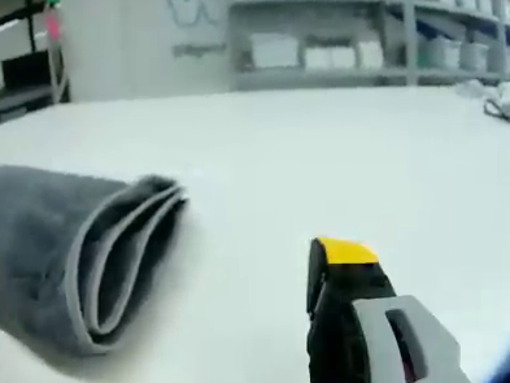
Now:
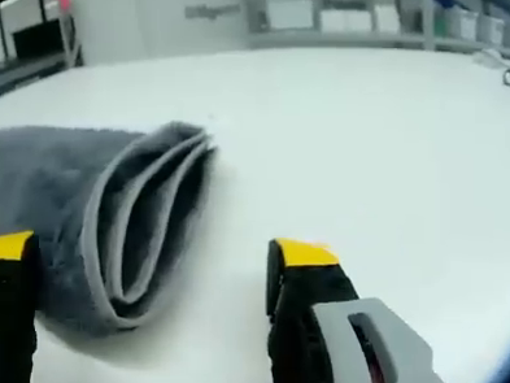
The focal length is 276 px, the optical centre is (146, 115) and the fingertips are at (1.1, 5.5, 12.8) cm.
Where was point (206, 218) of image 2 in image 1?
[176, 263]
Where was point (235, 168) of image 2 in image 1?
[206, 215]
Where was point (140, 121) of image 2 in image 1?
[120, 165]
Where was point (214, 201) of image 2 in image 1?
[184, 247]
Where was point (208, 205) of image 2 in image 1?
[178, 250]
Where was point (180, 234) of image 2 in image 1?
[148, 279]
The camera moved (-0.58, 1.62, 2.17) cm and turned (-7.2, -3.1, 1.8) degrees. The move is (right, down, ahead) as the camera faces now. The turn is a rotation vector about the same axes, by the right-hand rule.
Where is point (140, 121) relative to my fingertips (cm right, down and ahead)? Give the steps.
Same point in image 1: (120, 165)
Lens distortion: small
Without the rotation = (120, 165) rotated by (7.2, 3.1, -1.8) degrees = (136, 130)
Shift in y = 130 - 121 = 9 px, too small to triangulate
Depth by eye: about 38.6 cm
Right of the camera = (x - centre x) * depth / focal length = (140 - 146) * 38.6 / 276 = -0.8 cm
Down from the camera = (y - centre y) * depth / focal length = (121 - 115) * 38.6 / 276 = 0.8 cm
From the fingertips = (right, down, depth) - fingertips = (-0.8, 0.8, 38.6) - (1.1, 5.5, 12.8) = (-1.9, -4.7, 25.8) cm
Between the fingers? no
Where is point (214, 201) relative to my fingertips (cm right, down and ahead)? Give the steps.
Same point in image 1: (184, 247)
Lens distortion: too large to triangulate
Depth by eye: about 19.4 cm
Right of the camera: about 5.1 cm
Down from the camera: about 6.5 cm
From the fingertips = (right, down, depth) - fingertips = (5.1, 6.5, 19.4) - (1.1, 5.5, 12.8) = (4.0, 1.0, 6.6) cm
Between the fingers? no
